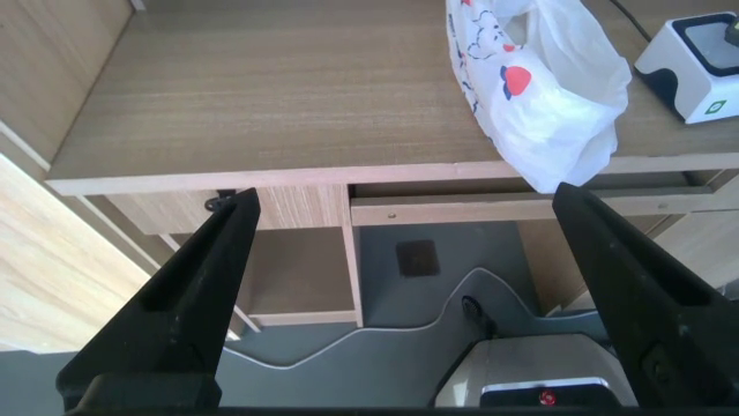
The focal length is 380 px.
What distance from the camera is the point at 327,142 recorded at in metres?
0.426

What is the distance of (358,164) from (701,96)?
0.384 metres

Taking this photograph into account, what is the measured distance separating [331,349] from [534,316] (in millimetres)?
548

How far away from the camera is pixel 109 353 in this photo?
0.072 meters

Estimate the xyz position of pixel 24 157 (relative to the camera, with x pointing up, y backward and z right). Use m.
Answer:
(0.063, -0.392, -0.352)

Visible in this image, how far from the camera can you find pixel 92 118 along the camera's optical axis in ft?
1.478

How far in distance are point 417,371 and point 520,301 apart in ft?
1.134

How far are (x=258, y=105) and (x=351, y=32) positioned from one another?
187mm

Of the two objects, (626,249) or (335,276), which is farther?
(335,276)

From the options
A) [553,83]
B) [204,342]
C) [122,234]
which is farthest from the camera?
[122,234]

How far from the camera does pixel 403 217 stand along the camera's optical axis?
0.532m

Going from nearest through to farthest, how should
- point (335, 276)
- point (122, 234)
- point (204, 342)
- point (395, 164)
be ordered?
point (204, 342), point (395, 164), point (122, 234), point (335, 276)

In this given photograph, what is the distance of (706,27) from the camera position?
442 mm

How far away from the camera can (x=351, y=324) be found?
3.363ft

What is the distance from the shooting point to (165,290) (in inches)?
3.49

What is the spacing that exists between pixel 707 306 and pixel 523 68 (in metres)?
0.296

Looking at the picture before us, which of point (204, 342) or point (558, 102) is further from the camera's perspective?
point (558, 102)

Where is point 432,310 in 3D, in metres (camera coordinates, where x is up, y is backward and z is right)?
(-0.250, -1.041, 0.175)

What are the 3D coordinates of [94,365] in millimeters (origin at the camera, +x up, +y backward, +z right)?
(-27, -70, -50)

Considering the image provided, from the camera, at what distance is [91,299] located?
2.273 ft

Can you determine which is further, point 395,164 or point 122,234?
point 122,234

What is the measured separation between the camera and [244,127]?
0.440 meters
